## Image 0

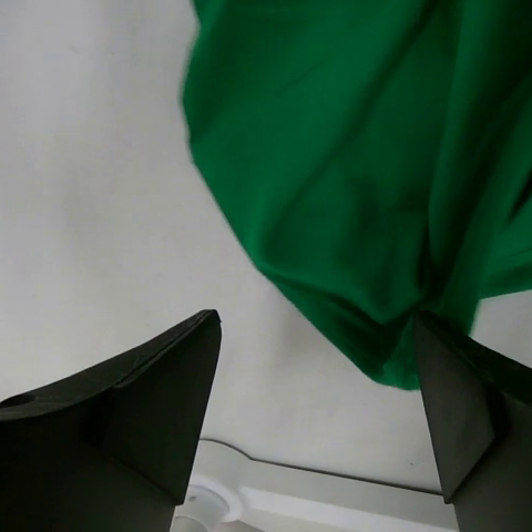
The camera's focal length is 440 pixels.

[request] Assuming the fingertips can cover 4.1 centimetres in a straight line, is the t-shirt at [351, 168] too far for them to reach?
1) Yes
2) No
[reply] 1
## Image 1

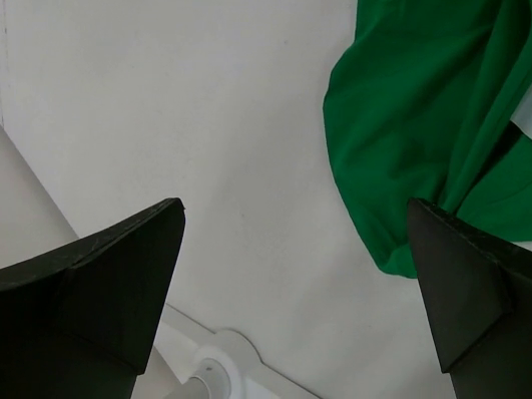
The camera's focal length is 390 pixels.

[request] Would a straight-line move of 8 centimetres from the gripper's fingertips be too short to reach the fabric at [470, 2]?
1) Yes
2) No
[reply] 1
